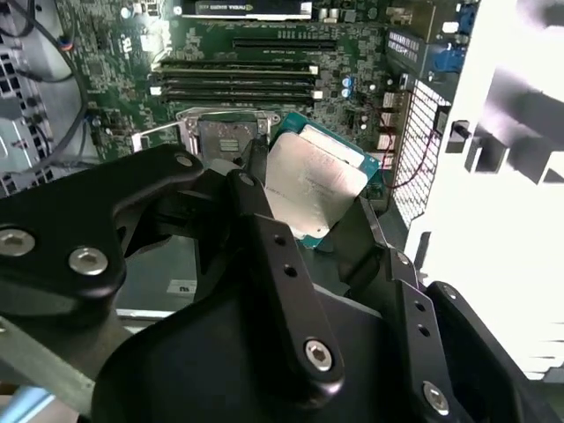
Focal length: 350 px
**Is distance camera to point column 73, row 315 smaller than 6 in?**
yes

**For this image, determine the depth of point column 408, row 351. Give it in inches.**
Somewhere near 3.1 in.

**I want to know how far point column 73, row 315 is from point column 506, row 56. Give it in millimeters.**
388 mm

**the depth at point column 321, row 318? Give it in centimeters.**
The depth is 7.3 cm.

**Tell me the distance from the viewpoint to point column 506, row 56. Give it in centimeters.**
Its depth is about 31.8 cm.

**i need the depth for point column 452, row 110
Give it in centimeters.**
It's roughly 18.4 cm from the lens.

